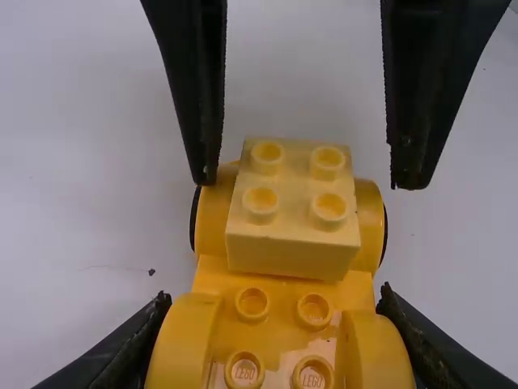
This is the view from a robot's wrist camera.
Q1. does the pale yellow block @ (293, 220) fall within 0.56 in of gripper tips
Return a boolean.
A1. false

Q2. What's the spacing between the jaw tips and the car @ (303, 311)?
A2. About 14 mm straight-line.

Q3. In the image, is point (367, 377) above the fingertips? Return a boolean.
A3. False.

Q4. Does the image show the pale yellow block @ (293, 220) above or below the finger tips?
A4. In the image, the pale yellow block @ (293, 220) is above the finger tips.

